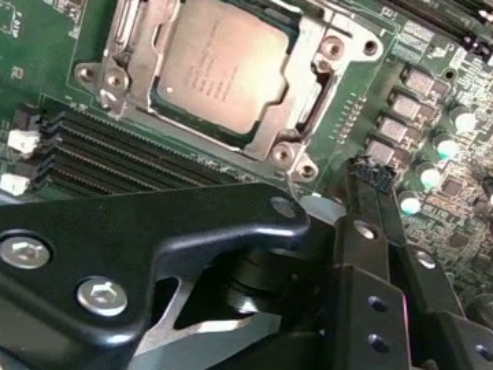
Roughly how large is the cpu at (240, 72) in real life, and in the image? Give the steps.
Actual size ≈ 4.5 cm
Opposite edges: (169, 41), (283, 91)
Size in the image = √((283 - 169)² + (91 - 41)²) = 124 px
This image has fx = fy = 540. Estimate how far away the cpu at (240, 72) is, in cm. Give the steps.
Distance from the camera = focal length · actual size / size in the image = 540 · 4.5 / 124 = 19.6 cm
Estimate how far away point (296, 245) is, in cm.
11.1
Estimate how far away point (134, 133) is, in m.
0.22
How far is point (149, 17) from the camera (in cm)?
19.2
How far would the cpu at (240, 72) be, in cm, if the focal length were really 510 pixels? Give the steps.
Distance from the camera = focal length · actual size / size in the image = 510 · 4.5 / 124 = 18.5 cm
